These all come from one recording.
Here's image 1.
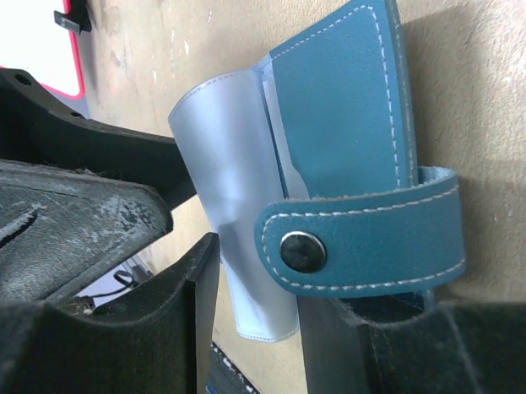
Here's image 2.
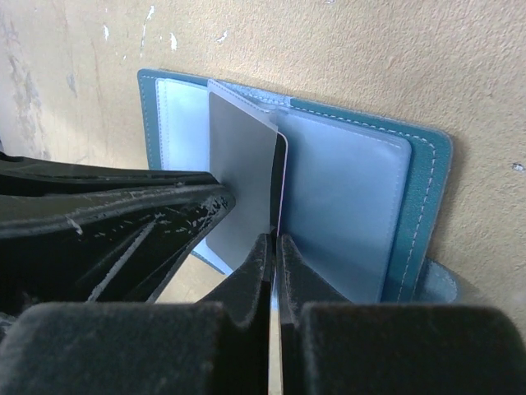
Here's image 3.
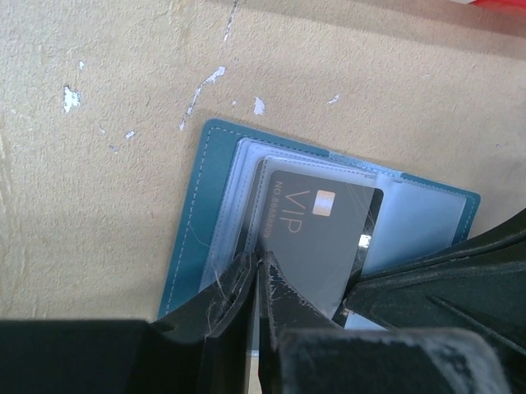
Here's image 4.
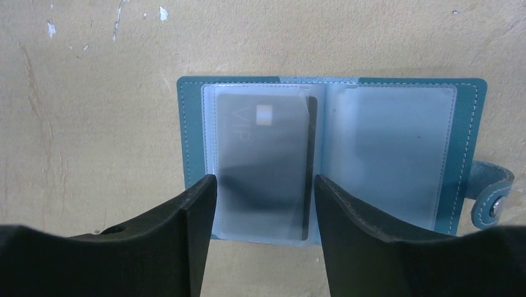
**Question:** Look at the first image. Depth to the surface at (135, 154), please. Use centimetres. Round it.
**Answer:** approximately 16cm

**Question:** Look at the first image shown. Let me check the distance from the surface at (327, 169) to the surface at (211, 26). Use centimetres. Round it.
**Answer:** approximately 12cm

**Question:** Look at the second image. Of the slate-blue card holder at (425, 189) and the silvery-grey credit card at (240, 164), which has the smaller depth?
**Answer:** the slate-blue card holder

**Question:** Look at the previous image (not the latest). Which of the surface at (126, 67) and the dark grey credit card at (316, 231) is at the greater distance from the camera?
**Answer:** the dark grey credit card at (316, 231)

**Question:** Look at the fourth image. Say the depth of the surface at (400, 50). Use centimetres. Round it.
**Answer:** approximately 14cm

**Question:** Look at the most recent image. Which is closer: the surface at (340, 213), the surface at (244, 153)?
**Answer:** the surface at (340, 213)

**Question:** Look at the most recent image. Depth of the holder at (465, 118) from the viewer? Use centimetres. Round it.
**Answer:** approximately 14cm

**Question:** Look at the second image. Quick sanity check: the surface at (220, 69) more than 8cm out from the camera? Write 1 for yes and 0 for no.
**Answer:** 1

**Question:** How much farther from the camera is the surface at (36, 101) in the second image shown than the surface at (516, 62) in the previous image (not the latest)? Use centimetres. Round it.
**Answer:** 17cm

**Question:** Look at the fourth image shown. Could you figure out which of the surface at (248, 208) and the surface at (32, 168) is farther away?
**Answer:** the surface at (32, 168)

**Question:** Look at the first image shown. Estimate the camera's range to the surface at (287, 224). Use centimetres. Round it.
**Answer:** approximately 8cm

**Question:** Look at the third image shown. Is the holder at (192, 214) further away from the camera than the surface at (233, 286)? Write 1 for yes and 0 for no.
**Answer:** 1

